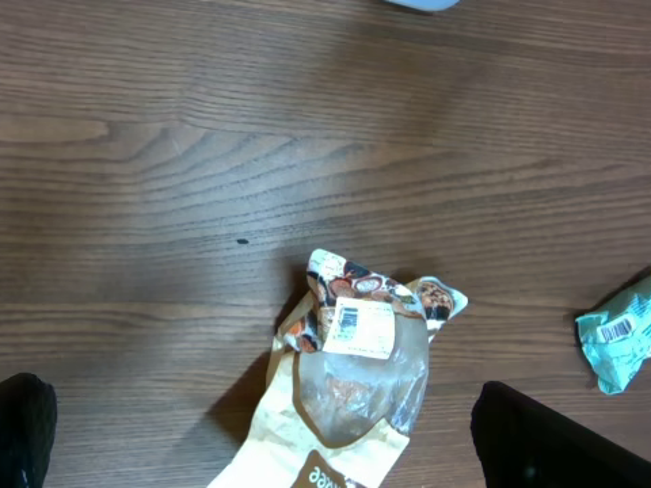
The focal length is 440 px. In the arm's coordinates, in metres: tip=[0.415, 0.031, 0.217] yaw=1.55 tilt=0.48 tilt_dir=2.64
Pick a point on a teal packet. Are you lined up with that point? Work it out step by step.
Teal packet: at (636, 330)
Spot straight below the gripper: (186, 281)
Error right in the image ≈ 0.381 m
Error up in the image ≈ -0.047 m
Image right, in the arm's axes = (cos(yaw), sin(yaw)) = (cos(1.55), sin(1.55)) = (0.021, 1.000)
Image up, in the arm's axes = (-sin(yaw), cos(yaw)) = (-1.000, 0.021)
Move = error right × image right + error up × image up = 0.381 × (0.021, 1.000) + (-0.047) × (-1.000, 0.021) = (0.055, 0.380) m
New position = tip + move = (0.415, 0.031) + (0.055, 0.380) = (0.470, 0.411) m
Distance to move = √(0.055² + 0.380²) = 0.384 m
Lined up (within 0.02 m)? 0.384 ≥ 0.02, so no
